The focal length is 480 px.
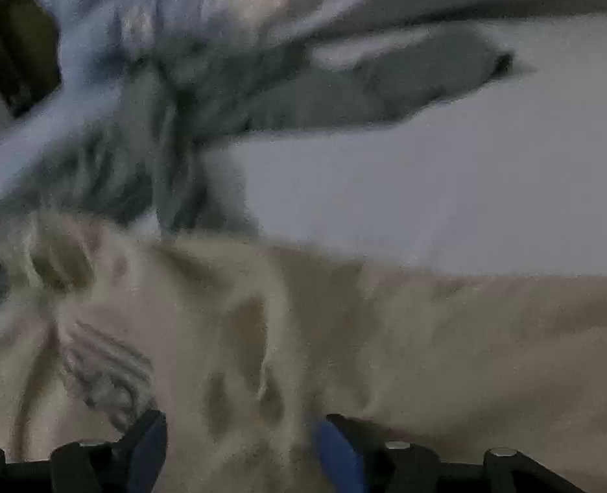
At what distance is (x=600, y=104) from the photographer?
0.296m

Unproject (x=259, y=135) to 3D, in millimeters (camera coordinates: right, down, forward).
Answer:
(-34, -89, 386)

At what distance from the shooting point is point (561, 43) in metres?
0.383

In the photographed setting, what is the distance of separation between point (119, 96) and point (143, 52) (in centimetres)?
12.0

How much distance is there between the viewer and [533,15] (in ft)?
1.463

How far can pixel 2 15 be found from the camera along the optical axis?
1.031m

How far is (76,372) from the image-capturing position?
0.196 meters

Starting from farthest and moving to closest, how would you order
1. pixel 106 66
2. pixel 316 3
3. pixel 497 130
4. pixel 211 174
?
pixel 106 66 → pixel 316 3 → pixel 211 174 → pixel 497 130

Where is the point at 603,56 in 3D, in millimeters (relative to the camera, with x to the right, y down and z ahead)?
(267, -174, 349)

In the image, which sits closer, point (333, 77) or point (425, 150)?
point (425, 150)

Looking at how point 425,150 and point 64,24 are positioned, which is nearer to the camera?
point 425,150

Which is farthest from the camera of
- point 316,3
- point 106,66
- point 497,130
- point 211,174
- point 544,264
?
point 106,66

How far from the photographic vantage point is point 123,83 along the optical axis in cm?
59.7

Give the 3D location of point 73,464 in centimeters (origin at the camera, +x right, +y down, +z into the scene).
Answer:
(-4.2, 3.9, 7.6)

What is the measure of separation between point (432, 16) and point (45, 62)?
43.38 inches

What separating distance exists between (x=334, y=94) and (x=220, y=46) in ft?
0.910

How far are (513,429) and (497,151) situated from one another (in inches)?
7.82

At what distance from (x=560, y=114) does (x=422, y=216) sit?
0.145 m

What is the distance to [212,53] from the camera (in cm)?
54.0

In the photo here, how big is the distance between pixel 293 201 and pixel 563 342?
191 millimetres

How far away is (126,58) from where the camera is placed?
695 millimetres

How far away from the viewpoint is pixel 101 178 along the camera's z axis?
15.78 inches
